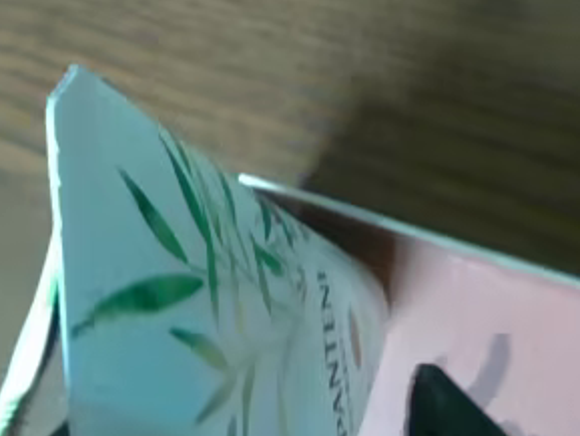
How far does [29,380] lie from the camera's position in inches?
11.01

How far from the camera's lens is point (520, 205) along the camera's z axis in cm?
25.5

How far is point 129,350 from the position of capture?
69mm

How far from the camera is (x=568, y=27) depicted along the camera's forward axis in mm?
256

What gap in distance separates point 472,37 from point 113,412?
0.771ft

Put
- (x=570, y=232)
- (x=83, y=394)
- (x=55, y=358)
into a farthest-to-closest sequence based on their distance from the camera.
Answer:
1. (x=55, y=358)
2. (x=570, y=232)
3. (x=83, y=394)

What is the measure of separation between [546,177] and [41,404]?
0.747 ft

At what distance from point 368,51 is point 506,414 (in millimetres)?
152

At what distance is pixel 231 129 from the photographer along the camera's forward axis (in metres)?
0.273

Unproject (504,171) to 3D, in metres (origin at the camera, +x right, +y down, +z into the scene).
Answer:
(0.084, -0.018, 0.256)

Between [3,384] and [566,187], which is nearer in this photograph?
[566,187]

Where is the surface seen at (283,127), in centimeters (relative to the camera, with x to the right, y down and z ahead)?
(-0.3, -3.8, 27.0)

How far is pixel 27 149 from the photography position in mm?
287

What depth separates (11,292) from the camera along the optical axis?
0.930ft

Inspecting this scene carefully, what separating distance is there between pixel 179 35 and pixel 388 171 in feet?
0.354

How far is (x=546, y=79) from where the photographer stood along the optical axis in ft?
0.840

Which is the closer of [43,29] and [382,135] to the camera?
[382,135]

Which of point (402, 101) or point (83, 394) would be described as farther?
point (402, 101)

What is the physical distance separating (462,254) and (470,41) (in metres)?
0.086

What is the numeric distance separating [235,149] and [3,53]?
0.392 ft

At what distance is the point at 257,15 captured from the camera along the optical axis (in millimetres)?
274

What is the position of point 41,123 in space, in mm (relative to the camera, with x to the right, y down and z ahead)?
(-111, -42, 286)

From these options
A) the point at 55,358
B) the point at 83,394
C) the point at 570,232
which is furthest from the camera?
the point at 55,358
